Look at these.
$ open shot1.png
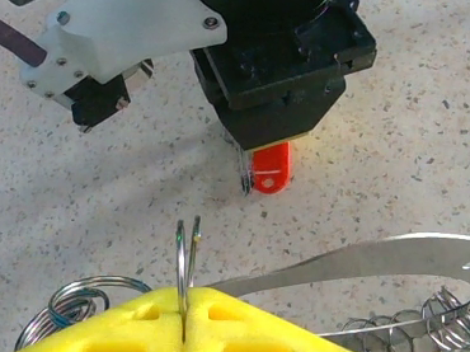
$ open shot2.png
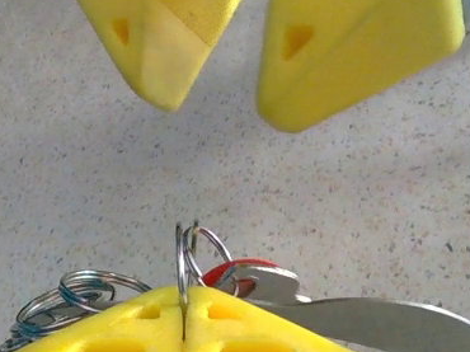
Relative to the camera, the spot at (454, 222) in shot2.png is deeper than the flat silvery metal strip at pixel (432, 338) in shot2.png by 15.4 cm.
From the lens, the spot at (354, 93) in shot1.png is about 28.3 cm away.
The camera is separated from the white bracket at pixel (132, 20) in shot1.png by 17.2 cm.
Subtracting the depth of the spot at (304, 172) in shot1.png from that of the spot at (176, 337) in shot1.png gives -19.8 cm.
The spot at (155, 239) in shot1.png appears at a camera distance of 27.7 cm.
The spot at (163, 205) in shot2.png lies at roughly 34.6 cm from the camera.
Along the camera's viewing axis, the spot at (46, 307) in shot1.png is 27.1 cm out.
